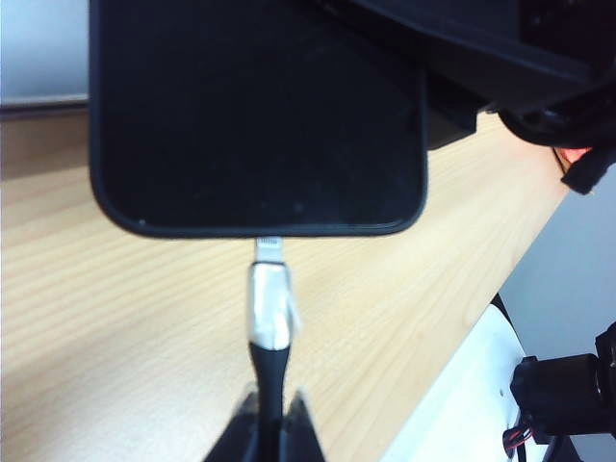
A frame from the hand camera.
Work out where to send the fingers, relative to themselves, to reach the phone located at (261, 115).
=> 0.2 centimeters to the left / 5.7 centimeters up / 2.6 centimeters forward
Determine the lateral and vertical displacement of the end effector required to align it with the charging port located at (268, 234) in the tool frame.
=> 0.1 centimeters to the left / 3.5 centimeters up
how much further forward from the gripper tips to the charging port located at (268, 234)
=> 1.4 centimeters
